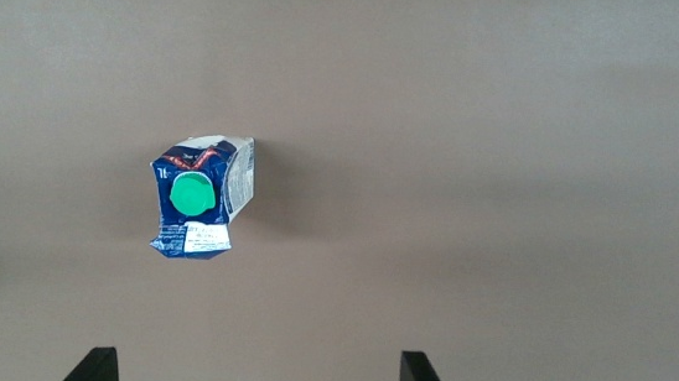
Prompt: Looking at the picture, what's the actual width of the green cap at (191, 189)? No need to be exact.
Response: about 0.04 m

